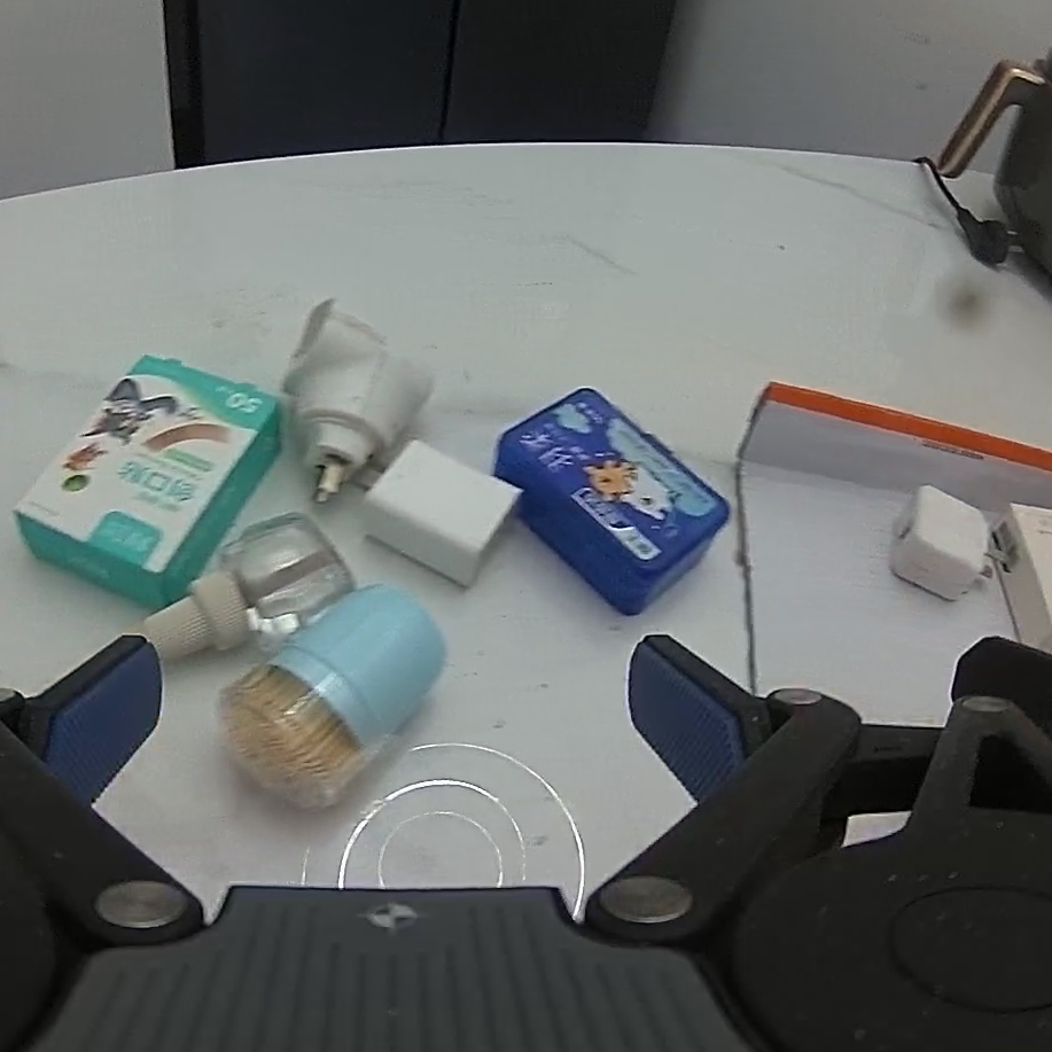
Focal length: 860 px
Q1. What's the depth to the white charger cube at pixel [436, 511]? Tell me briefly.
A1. The white charger cube at pixel [436, 511] lies at roughly 32.7 centimetres from the camera.

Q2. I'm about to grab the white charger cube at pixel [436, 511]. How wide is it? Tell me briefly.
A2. The white charger cube at pixel [436, 511] is roughly 5.0 centimetres across.

